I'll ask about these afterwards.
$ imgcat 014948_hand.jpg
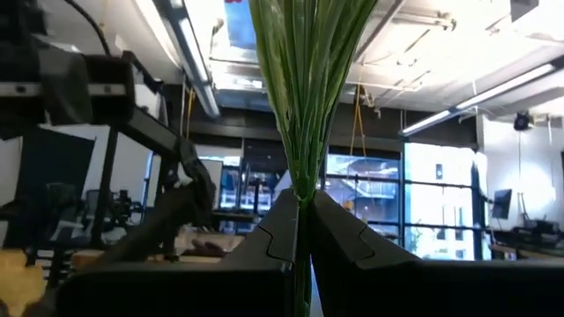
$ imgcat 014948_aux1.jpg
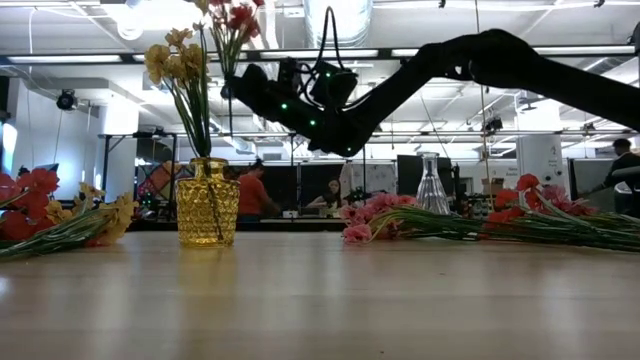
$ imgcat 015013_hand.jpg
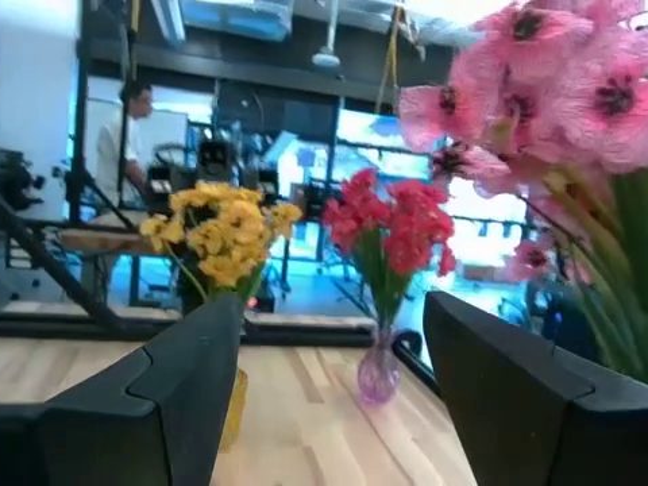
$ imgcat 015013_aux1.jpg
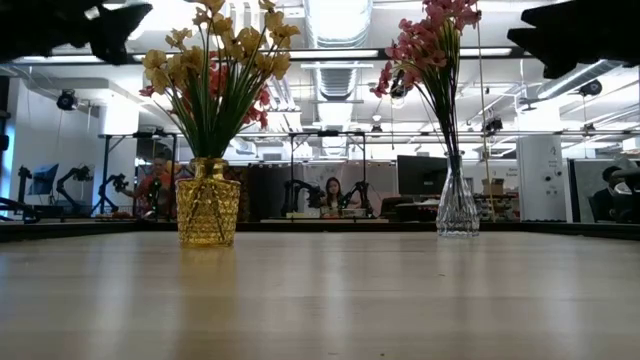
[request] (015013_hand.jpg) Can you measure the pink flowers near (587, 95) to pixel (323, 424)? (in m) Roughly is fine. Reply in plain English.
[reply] They're about 0.5 m apart.
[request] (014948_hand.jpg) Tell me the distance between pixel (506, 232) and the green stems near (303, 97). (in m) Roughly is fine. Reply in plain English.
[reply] Looks like 3.8 m.
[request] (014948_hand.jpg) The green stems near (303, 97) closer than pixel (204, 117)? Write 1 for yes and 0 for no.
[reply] 1
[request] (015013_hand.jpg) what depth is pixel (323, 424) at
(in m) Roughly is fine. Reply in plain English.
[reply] 0.6 m from the camera.
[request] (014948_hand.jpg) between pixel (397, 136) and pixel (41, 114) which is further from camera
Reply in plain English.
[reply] Pixel (397, 136) lies farther out.
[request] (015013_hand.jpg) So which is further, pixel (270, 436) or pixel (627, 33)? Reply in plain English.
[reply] Pixel (270, 436) is the farther one.
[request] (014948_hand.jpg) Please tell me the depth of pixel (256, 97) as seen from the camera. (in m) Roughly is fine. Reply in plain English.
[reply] Maybe 4.3 m.
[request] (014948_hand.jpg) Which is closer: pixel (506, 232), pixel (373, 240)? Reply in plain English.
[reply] Pixel (373, 240) is closest.
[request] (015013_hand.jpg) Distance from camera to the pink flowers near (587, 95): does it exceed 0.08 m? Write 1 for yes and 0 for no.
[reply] 1
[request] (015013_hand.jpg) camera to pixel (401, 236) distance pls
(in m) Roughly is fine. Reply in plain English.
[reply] 0.5 m, roughly.
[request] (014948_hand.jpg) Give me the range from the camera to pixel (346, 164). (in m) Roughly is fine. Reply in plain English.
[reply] About 4.6 m from the camera.
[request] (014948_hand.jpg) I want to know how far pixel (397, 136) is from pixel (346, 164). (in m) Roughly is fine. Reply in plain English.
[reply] Best guess: 1.0 m.
